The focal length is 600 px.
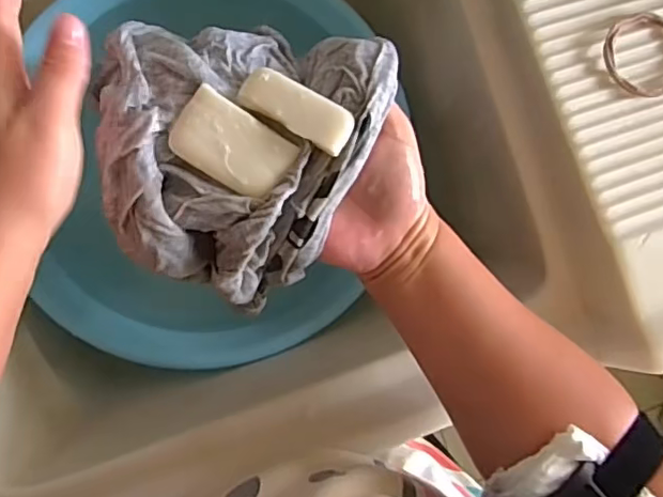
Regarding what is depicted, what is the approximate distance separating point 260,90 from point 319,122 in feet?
0.117

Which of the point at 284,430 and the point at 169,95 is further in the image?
the point at 284,430

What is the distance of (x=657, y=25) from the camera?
0.401 m

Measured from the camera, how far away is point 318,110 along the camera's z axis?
0.977 ft

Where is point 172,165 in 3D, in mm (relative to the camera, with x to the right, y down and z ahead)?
(-85, -46, 314)

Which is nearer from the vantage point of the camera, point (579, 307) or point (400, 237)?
point (400, 237)

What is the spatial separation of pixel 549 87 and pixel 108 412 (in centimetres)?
39.8

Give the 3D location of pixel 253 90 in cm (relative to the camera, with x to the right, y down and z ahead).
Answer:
(-4.1, -8.4, 30.3)

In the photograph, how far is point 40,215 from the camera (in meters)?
0.263

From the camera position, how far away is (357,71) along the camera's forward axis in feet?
0.990

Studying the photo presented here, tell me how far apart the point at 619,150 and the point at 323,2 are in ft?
0.878

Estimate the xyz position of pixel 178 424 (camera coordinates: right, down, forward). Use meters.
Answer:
(-0.115, 0.126, 0.465)

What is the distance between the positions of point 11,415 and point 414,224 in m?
0.332

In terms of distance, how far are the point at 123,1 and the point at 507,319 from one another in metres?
0.385

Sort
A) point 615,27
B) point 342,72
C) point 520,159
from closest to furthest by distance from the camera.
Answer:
point 342,72 < point 615,27 < point 520,159

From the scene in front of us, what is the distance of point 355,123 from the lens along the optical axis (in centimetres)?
30.1

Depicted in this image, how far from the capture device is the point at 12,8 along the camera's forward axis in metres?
0.280

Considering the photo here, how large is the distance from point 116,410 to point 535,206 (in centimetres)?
35.1

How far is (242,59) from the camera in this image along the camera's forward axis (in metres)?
0.312

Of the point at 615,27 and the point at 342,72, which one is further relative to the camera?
the point at 615,27

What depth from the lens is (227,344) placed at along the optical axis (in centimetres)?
50.4

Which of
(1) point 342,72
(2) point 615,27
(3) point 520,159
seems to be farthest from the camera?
(3) point 520,159

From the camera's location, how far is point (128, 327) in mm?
493
